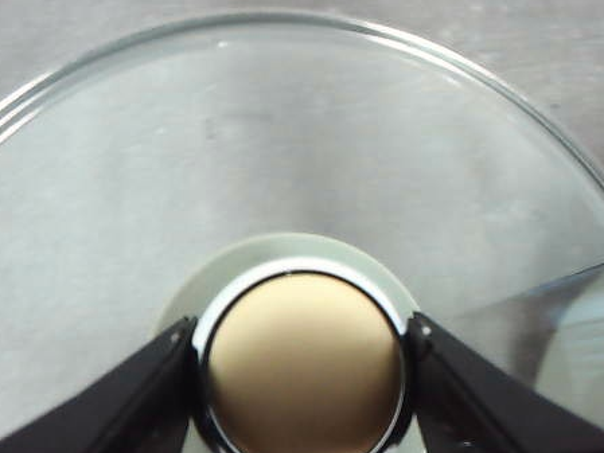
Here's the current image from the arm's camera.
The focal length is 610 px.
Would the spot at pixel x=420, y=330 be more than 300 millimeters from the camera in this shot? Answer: No
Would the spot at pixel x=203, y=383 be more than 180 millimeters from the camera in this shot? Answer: No
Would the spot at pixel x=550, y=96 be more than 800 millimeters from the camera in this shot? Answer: No
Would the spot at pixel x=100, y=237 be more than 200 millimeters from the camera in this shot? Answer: Yes
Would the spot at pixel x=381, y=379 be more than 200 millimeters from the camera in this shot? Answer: No
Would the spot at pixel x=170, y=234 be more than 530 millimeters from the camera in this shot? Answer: No
